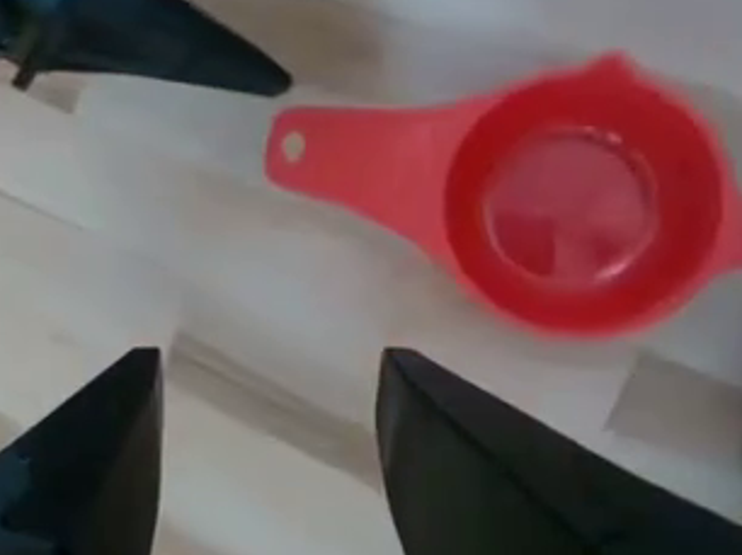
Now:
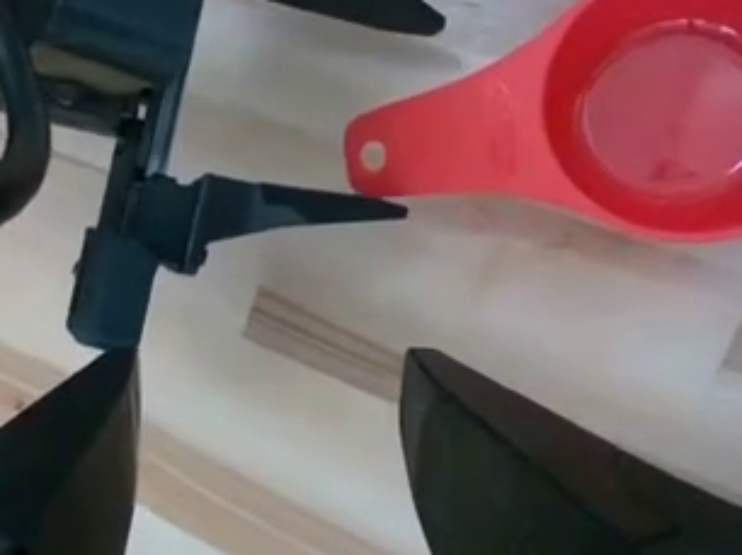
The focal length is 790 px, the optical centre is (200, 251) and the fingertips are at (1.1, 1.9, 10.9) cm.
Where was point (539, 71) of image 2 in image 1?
[456, 135]
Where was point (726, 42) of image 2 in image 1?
[624, 159]
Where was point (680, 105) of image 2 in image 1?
[573, 205]
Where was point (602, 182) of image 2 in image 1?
[495, 263]
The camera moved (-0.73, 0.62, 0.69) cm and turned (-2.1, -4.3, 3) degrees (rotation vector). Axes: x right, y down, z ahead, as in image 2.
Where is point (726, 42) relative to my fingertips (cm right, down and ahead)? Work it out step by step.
In image 1: (624, 159)
Lens distortion: too large to triangulate
Depth ≈ 23.6 cm
Right of the camera ≈ 15.9 cm
Down from the camera ≈ -6.3 cm
Offset = (right, down, depth) - fingertips = (15.9, -6.3, 23.6) - (1.1, 1.9, 10.9) = (14.8, -8.2, 12.7) cm
Between the fingers? no
